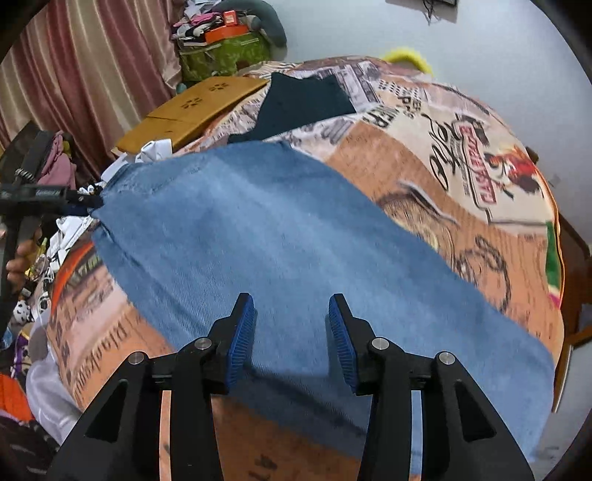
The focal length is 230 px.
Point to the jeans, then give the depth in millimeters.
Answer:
(296, 229), 190 millimeters

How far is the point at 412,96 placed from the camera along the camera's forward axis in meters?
0.448

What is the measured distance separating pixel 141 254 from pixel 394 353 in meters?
0.186

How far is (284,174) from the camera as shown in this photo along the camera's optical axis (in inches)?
9.45

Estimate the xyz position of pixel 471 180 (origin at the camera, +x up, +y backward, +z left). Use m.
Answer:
(0.125, -0.322, -0.349)

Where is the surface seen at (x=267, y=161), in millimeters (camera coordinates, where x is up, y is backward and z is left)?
(98, -252, 25)

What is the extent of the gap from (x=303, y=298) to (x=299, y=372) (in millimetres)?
50

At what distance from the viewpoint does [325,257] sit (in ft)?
0.578

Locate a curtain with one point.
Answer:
[74, 81]

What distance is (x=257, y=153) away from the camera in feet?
0.853

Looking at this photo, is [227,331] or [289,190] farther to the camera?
[289,190]

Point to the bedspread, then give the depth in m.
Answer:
[463,155], 0.345 m

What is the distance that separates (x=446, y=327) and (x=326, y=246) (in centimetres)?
12.8

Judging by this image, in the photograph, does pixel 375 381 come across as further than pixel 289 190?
No

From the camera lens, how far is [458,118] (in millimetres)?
392

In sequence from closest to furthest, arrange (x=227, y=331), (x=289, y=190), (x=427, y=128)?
1. (x=227, y=331)
2. (x=289, y=190)
3. (x=427, y=128)

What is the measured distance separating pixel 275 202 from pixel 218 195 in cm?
5.4

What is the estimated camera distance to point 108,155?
111.0 cm

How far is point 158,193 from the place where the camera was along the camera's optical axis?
21.4 centimetres

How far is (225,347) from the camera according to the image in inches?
3.00
